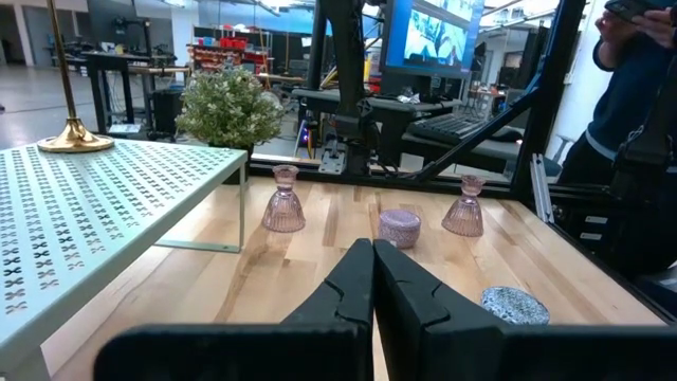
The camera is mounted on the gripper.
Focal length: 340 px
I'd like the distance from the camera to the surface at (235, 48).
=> About 3.701 metres
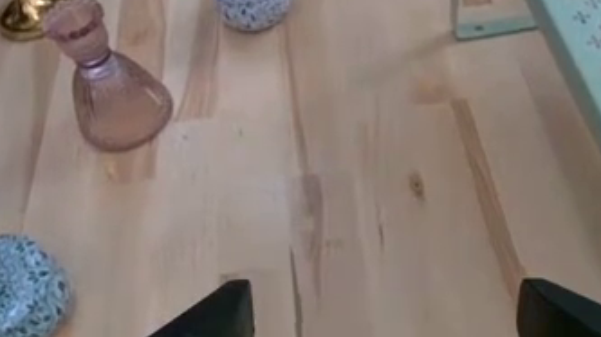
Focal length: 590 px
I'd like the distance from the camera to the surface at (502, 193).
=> About 0.357 metres
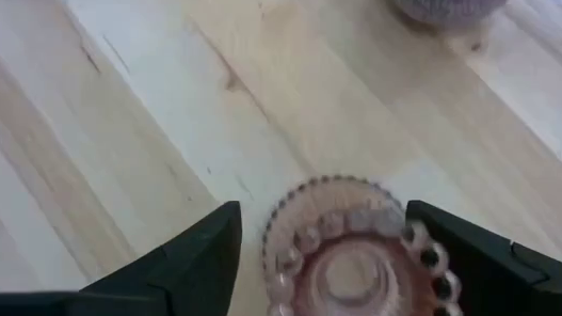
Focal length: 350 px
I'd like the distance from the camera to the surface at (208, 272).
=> About 0.076 metres
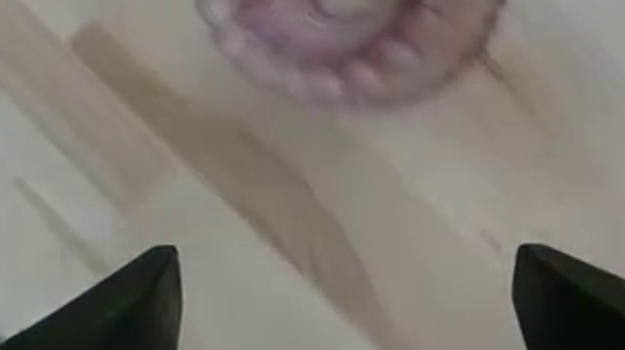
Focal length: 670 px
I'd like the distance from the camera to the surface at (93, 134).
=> About 0.207 metres
